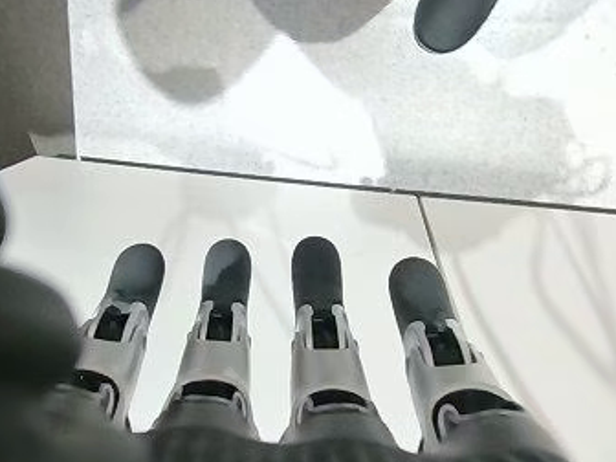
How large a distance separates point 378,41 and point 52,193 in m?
0.348

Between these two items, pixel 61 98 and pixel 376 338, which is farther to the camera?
pixel 61 98

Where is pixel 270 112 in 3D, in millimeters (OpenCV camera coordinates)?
(-42, -127, 600)

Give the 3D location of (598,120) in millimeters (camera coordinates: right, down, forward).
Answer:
(276, -105, 586)

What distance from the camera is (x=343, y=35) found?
573mm

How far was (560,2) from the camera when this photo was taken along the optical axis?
0.558m

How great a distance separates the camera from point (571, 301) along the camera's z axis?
36.2cm

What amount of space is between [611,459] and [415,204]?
11.37 inches

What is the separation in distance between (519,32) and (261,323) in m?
0.419

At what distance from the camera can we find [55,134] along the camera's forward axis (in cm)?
59.2

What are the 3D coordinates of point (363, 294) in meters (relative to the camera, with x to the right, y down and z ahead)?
(0.033, 0.039, 0.343)

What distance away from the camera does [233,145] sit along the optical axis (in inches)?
24.05

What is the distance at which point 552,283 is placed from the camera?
38.3 cm

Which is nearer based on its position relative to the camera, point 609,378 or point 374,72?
point 609,378

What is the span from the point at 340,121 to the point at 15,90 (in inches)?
14.18

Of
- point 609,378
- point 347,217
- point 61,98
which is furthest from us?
point 61,98

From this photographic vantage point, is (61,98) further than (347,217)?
Yes

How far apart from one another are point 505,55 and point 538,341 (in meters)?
0.350

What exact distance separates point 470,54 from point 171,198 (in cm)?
32.6

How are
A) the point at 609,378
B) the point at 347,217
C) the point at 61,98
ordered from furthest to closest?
the point at 61,98
the point at 347,217
the point at 609,378

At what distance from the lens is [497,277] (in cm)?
38.3

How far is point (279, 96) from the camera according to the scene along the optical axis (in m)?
0.594

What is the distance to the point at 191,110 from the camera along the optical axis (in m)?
0.603
